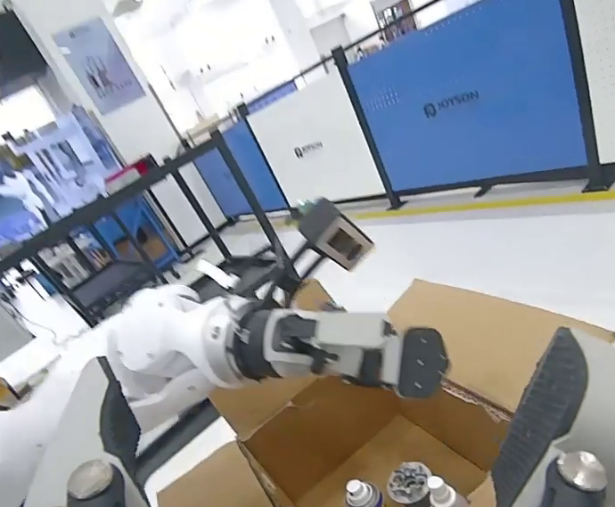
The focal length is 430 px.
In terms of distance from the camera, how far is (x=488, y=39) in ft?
7.526

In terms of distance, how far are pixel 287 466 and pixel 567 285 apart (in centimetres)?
154.0

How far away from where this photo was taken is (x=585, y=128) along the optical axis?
2.157 m

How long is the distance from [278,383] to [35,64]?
3.863m

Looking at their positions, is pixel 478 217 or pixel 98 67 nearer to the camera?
pixel 478 217

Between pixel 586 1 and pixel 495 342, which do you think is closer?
pixel 495 342

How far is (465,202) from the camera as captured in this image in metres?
2.804

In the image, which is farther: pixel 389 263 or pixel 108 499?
pixel 389 263

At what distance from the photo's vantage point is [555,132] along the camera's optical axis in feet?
7.475

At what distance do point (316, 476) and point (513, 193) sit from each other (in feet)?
8.014

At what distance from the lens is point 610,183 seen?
2202 mm

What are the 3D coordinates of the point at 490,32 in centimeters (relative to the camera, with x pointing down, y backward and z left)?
(-110.3, -226.7, -91.6)

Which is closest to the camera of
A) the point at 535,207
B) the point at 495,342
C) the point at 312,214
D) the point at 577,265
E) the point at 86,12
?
the point at 312,214

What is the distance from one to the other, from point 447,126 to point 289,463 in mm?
2548

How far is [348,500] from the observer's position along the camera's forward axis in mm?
442

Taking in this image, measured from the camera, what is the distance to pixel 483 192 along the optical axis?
2873 millimetres

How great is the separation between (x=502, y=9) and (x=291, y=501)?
7.888ft

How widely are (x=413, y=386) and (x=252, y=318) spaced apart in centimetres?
13.9

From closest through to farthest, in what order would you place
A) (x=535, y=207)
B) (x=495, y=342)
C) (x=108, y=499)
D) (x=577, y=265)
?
(x=108, y=499), (x=495, y=342), (x=577, y=265), (x=535, y=207)

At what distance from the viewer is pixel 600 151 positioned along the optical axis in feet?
7.114

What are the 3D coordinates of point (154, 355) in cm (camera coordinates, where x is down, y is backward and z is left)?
(9.3, -37.5, 13.3)

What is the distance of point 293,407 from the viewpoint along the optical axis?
23.22 inches

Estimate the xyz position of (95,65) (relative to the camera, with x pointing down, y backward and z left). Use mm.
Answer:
(-1422, -3688, 1660)
